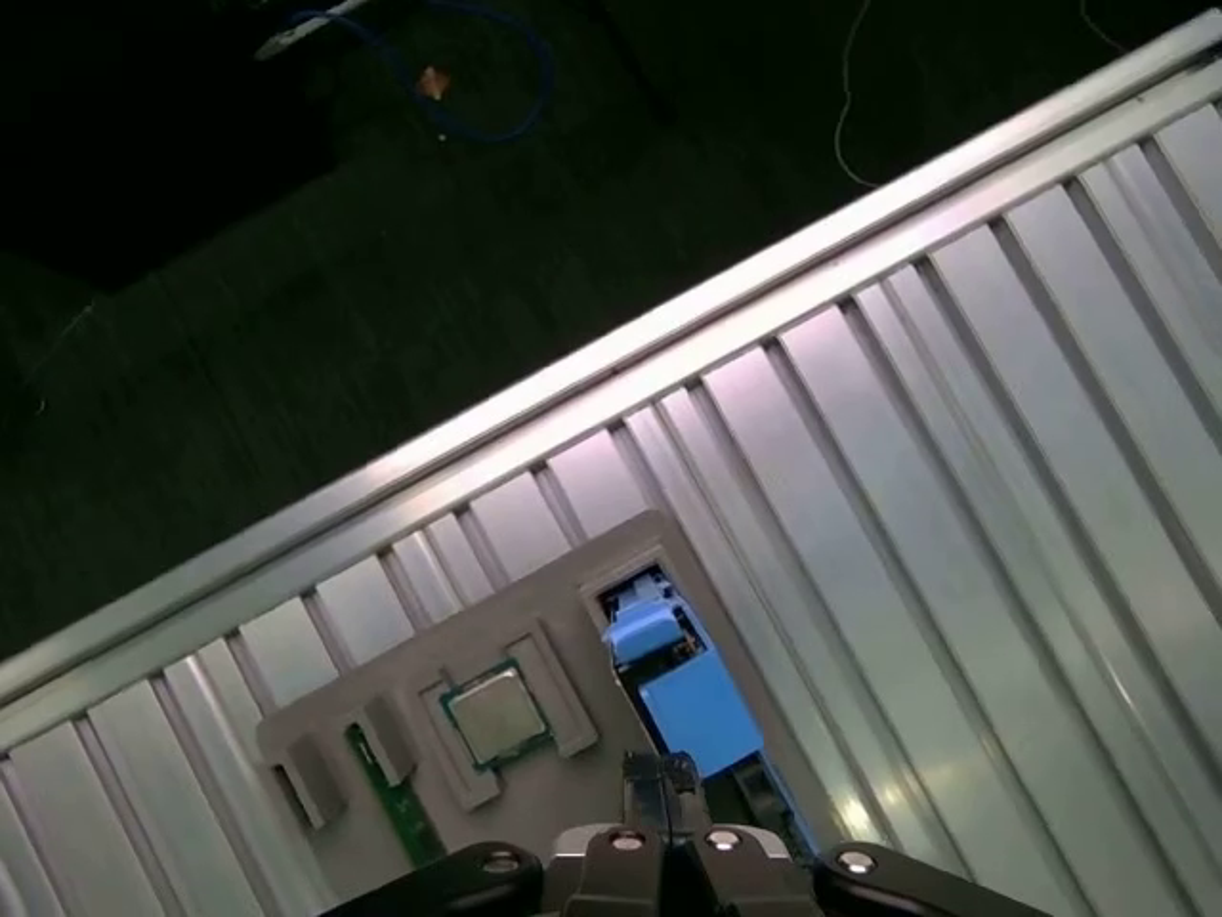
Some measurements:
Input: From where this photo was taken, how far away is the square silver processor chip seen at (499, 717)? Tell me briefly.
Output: The camera is 12.5 inches from the square silver processor chip seen at (499, 717).
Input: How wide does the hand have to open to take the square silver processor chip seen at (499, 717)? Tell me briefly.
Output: Probably around 1.3 inches.
